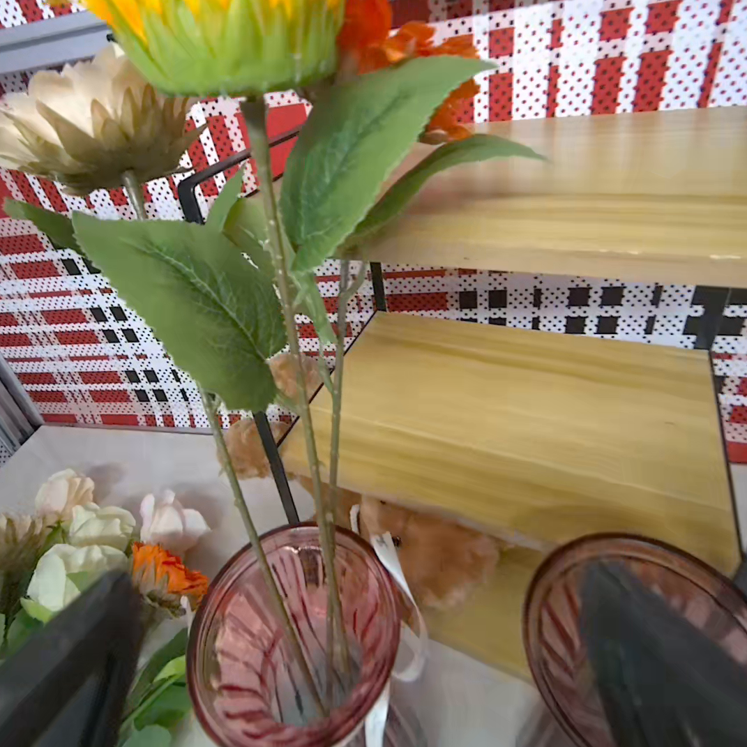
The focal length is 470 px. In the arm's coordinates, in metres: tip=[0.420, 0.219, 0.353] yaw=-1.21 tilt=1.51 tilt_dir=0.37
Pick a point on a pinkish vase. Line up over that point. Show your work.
Pinkish vase: at (252, 696)
Spot straight below the gripper: below the image
Error right in the image ≈ -0.075 m
Error up in the image ≈ 0.054 m
Image right, in the arm's axes = (cos(yaw), sin(yaw)) = (cos(-1.21), sin(-1.21)) = (0.353, -0.936)
Image up, in the arm's axes = (-sin(yaw), cos(yaw)) = (0.936, 0.353)
Move = error right × image right + error up × image up = -0.075 × (0.353, -0.936) + 0.054 × (0.936, 0.353) = (0.024, 0.089) m
Goal = tip + move = (0.420, 0.219) + (0.024, 0.089) = (0.444, 0.308) m
Length of the move = √(0.024² + 0.089²) = 0.092 m
Already lined up (within 0.02 m)? 0.092 ≥ 0.02, so no
